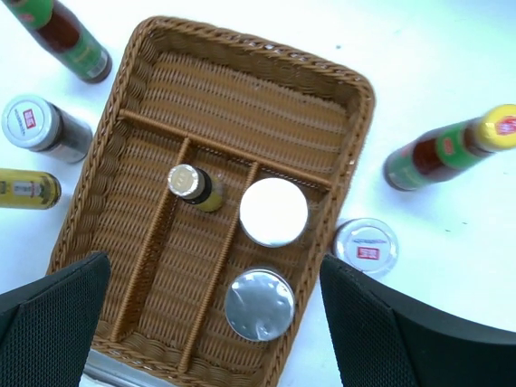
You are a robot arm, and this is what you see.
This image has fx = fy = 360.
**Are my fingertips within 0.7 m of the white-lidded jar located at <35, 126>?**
yes

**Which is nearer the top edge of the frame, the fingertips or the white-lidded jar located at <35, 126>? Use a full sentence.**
The white-lidded jar located at <35, 126> is closer to the top edge than the fingertips.

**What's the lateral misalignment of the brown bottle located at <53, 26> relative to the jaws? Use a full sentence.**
The TCP must translate sideways to align with the brown bottle located at <53, 26>, by 0.178 m to the left.

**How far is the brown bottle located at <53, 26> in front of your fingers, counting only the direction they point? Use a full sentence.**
To be level with the brown bottle located at <53, 26>, the gripper must still advance 0.306 m.

